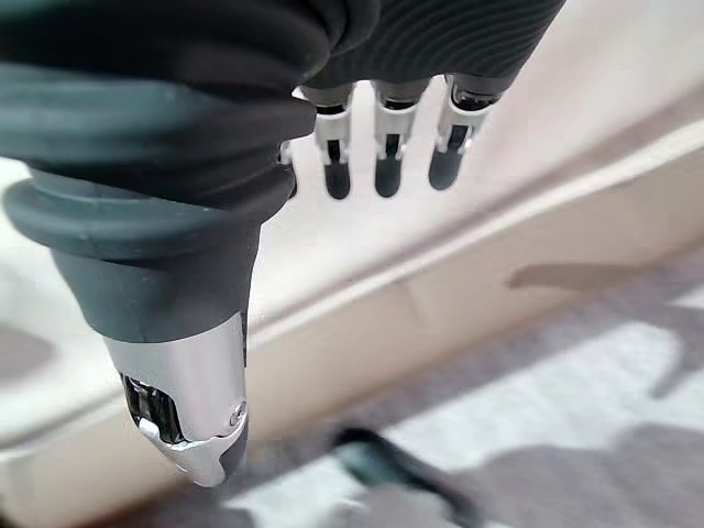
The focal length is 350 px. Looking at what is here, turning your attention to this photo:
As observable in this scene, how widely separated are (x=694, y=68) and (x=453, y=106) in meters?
0.304

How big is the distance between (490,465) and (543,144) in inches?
16.09

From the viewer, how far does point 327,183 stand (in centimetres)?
15.5

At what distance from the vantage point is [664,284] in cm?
52.0

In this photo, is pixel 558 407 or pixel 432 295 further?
pixel 558 407

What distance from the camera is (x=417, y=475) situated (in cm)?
47.9

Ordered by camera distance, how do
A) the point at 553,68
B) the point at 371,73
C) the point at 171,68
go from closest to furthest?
1. the point at 171,68
2. the point at 371,73
3. the point at 553,68

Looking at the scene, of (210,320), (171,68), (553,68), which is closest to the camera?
(171,68)

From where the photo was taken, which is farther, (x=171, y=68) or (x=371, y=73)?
(x=371, y=73)

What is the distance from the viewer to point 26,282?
0.238m

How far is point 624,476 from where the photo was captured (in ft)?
1.438

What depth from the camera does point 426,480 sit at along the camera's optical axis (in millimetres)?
475

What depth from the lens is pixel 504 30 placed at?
9.0cm

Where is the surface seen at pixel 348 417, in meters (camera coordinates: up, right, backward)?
(-0.207, 0.016, -0.524)

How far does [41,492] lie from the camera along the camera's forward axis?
12.81 inches

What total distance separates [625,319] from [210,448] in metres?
0.627

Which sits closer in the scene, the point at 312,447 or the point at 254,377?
the point at 254,377

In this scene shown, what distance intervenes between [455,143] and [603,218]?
0.888ft

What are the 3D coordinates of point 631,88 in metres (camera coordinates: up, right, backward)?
(0.150, 0.229, -0.268)

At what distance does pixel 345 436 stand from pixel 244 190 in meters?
0.517

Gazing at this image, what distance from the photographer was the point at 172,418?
0.237 ft

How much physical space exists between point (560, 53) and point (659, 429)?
0.491 metres

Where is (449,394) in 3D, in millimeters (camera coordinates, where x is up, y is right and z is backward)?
(-168, 165, -514)
